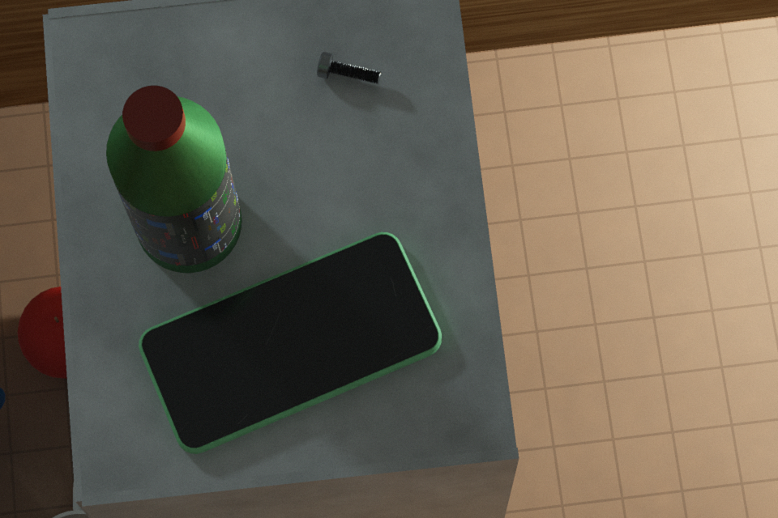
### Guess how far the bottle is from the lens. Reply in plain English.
Around 1.075 m.

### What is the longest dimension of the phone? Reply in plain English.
0.158 m, roughly.

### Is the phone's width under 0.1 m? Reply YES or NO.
YES

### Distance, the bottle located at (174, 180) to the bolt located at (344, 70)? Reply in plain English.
roughly 0.188 m

